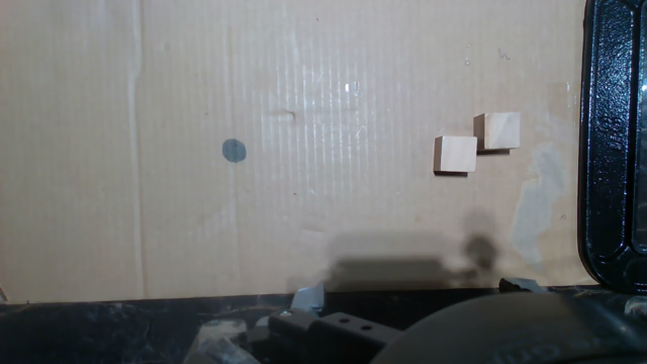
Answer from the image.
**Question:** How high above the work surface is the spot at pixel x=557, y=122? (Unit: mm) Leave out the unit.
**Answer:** 0

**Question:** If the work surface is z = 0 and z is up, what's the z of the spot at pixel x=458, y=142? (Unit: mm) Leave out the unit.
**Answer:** 29

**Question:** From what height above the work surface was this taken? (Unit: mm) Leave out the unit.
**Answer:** 417

